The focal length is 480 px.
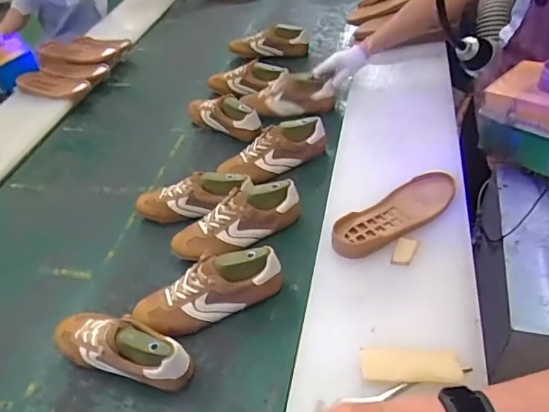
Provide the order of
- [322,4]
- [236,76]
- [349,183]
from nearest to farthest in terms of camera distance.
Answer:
[349,183], [236,76], [322,4]

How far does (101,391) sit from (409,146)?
0.951 m

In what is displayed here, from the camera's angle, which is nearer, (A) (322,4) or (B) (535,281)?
(B) (535,281)

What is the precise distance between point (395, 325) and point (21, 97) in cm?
133.1

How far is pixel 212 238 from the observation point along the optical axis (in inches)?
35.53

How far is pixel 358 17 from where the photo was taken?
154.5 cm

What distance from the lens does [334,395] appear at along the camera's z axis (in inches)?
24.29

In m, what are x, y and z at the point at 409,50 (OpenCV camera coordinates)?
(0.359, -0.413, 1.294)

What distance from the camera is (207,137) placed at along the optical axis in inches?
50.14

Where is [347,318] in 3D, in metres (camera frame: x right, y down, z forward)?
(0.108, 0.166, 0.715)

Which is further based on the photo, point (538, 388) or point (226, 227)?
point (226, 227)

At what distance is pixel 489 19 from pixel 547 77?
0.745 m

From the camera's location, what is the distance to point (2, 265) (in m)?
1.074

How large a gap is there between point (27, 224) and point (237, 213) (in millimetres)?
595

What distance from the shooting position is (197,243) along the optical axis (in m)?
0.894

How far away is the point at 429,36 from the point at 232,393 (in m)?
1.062

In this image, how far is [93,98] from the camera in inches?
61.69

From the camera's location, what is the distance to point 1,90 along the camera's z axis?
1.738 m

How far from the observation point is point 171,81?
166.4 cm

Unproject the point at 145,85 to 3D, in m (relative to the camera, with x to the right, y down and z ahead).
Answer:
(-0.449, -0.419, 1.640)

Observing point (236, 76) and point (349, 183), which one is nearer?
point (349, 183)

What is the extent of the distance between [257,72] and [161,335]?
0.852m

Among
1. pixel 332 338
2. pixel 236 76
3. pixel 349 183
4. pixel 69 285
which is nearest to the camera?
pixel 332 338
